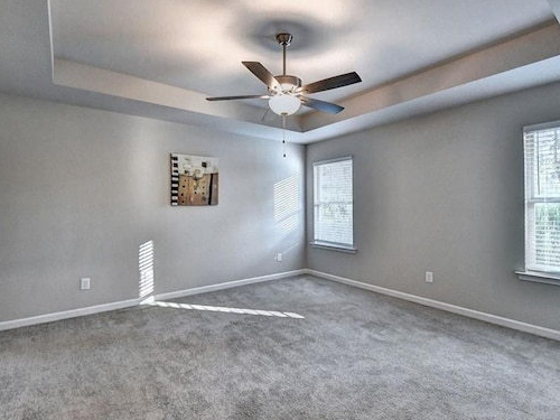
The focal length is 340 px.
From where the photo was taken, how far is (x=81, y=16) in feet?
7.90

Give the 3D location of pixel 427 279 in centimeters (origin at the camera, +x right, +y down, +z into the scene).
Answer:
(184, 86, 430)

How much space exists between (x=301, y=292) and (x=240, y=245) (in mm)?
1187

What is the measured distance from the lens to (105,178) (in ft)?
13.1

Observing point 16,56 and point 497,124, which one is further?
point 497,124

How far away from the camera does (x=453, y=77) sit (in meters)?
3.31

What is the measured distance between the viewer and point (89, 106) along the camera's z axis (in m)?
3.82

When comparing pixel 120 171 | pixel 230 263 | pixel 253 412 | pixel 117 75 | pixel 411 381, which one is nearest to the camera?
pixel 253 412

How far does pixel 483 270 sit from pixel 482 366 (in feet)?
4.56

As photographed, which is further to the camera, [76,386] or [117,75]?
[117,75]

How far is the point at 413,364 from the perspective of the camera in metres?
2.71

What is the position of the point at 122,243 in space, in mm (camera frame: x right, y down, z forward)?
(-1937, 410, 4138)

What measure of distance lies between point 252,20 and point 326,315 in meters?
3.05

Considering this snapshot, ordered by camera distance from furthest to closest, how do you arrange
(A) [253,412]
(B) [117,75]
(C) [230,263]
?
(C) [230,263]
(B) [117,75]
(A) [253,412]

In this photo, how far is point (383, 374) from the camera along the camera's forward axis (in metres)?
2.55

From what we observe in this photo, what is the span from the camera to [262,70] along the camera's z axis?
98.6 inches

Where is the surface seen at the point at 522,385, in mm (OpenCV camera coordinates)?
(1666, 1207, 2403)

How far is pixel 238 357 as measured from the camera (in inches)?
111

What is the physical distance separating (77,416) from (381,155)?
4333 mm

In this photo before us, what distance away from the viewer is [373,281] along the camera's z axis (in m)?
4.95

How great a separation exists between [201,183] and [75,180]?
61.0 inches

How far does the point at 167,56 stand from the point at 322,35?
1433 mm

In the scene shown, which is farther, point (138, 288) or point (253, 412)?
point (138, 288)
